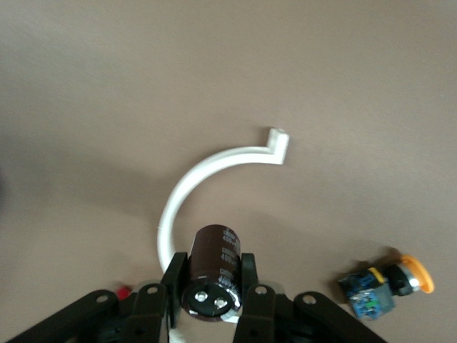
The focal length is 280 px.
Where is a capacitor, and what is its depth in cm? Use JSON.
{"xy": [211, 294], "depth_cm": 12.8}
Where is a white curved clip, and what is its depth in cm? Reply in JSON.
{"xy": [272, 153], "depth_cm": 22.3}
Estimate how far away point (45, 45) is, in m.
0.210
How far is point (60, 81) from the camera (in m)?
0.216
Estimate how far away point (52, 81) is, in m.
0.216
